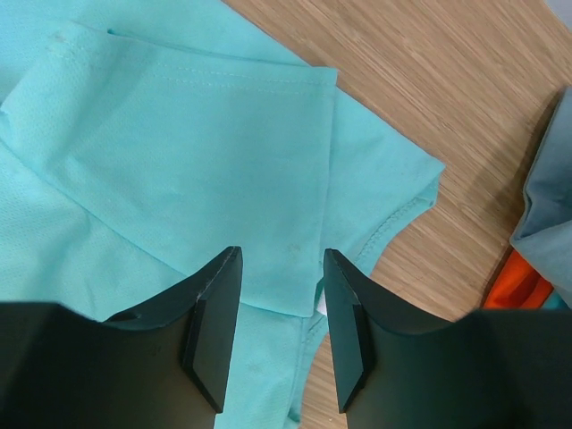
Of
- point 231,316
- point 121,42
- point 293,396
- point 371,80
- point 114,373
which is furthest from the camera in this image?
point 293,396

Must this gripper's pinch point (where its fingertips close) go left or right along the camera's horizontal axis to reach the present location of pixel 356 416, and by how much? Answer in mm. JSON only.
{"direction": "right", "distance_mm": 20}

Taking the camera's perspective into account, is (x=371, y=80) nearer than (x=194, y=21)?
No

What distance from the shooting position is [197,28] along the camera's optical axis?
18.5cm

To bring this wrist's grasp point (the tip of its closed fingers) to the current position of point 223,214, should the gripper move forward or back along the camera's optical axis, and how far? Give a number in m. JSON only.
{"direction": "forward", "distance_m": 0.052}

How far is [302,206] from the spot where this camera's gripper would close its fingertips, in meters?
0.066

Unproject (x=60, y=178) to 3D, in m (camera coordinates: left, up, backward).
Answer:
(0.116, 0.018, -0.177)

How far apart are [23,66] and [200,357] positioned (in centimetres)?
17.7

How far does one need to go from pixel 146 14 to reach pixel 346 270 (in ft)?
0.543

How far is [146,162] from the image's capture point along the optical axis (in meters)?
0.187

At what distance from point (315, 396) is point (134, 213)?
16.8 cm

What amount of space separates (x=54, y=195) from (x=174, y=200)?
2.37 inches

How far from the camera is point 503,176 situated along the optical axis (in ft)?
0.803

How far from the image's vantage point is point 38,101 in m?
0.166

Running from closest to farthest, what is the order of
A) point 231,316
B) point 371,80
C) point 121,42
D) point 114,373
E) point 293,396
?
point 114,373, point 231,316, point 121,42, point 371,80, point 293,396

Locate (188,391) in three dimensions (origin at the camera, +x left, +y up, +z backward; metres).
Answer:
(0.021, -0.037, -0.073)

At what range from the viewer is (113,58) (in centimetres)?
17.4

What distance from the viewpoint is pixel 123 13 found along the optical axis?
0.177 meters

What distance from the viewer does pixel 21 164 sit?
0.175 m

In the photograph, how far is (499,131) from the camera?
9.39 inches

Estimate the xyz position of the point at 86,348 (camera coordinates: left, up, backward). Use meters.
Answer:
(0.024, -0.016, -0.042)

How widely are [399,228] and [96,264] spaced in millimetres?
185

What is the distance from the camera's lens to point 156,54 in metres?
0.182

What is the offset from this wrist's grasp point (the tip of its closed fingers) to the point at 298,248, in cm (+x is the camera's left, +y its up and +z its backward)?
(-0.9, -0.3, -6.3)

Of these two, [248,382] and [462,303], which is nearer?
[248,382]

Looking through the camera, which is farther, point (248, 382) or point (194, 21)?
point (248, 382)

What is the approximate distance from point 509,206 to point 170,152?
0.234 metres
